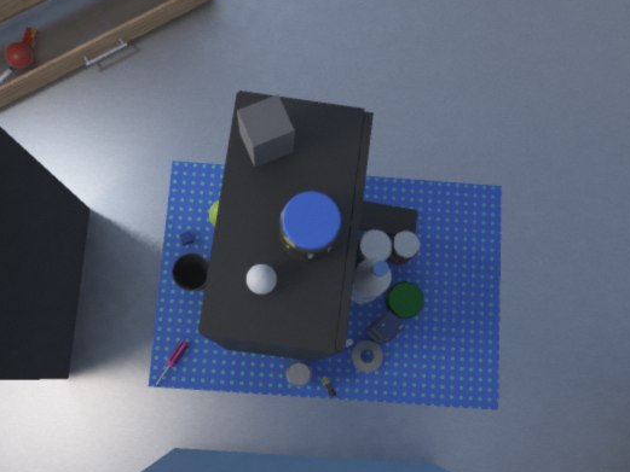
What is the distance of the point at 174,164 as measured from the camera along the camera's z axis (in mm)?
1677

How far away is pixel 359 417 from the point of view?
221.4 cm

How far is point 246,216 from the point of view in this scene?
105.0cm

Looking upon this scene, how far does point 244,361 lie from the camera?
1.60 m

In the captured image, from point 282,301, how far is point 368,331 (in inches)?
23.14

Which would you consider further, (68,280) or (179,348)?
(68,280)

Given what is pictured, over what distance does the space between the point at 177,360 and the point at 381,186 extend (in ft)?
2.04

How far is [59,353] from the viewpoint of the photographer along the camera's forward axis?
208.1 cm

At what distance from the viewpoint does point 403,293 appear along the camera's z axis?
1.61 m

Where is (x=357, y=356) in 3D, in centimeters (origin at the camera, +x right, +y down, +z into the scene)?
(9.5, 27.2, 159.4)

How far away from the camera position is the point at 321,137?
1.08 m

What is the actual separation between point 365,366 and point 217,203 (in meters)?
0.50

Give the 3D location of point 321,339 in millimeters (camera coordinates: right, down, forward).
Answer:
(9, 150, 1021)

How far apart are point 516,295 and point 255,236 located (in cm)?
148.8

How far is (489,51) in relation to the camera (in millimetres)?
2482

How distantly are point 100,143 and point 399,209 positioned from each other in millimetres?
1149

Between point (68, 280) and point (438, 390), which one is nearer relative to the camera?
point (438, 390)

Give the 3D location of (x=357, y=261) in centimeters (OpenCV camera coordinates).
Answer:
(9.7, 5.8, 163.0)

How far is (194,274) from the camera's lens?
162.5 cm

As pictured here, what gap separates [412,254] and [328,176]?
1.791ft
